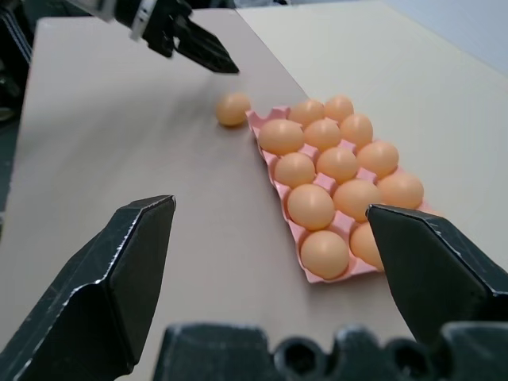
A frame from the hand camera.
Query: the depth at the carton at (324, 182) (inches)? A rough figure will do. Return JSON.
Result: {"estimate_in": 12}
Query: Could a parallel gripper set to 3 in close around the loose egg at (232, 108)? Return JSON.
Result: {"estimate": true}
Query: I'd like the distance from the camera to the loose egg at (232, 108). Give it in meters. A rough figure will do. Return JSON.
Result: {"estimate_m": 0.38}
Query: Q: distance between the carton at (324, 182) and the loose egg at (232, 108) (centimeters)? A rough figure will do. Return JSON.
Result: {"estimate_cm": 15}
